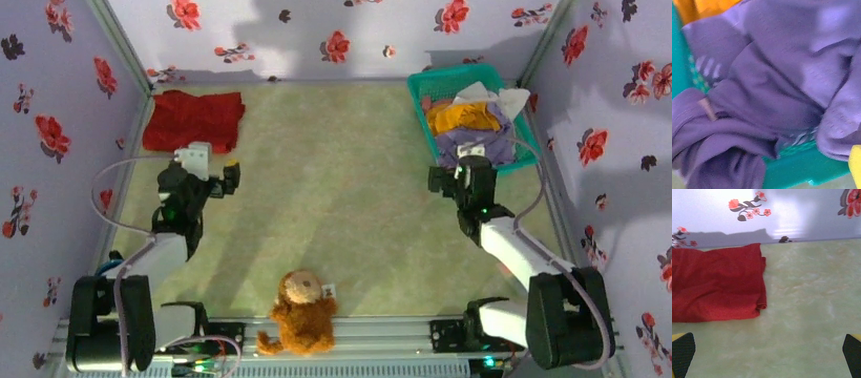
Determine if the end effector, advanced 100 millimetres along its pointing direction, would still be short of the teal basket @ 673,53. No
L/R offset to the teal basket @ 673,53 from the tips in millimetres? left by 57
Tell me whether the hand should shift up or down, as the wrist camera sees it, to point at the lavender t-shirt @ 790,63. up
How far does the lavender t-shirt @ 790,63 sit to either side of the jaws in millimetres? right by 23
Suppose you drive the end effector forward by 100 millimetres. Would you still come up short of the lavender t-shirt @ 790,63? No
